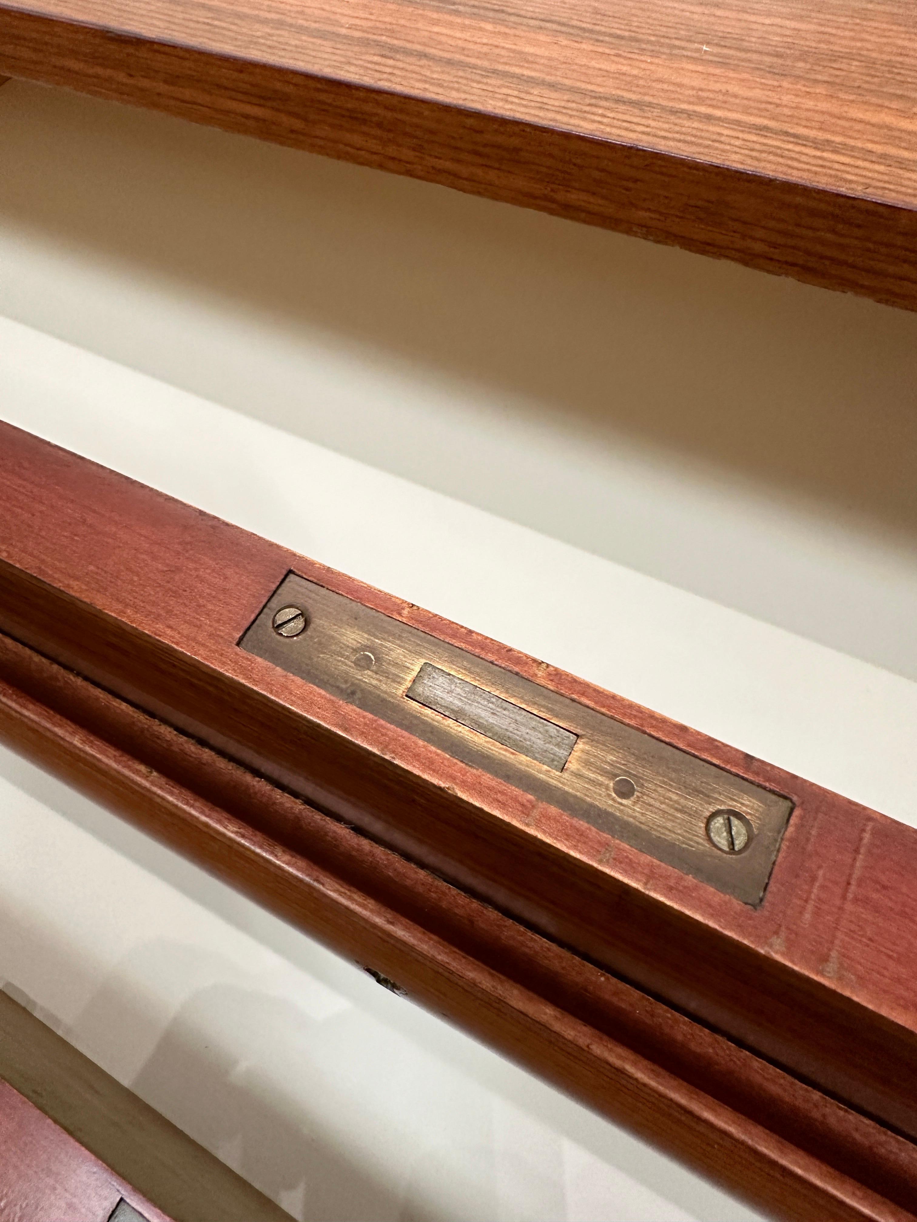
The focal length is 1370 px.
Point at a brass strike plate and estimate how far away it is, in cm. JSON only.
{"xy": [528, 735], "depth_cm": 16.2}
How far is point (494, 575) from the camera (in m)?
0.212
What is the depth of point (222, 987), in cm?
21.1
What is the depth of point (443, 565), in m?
0.213
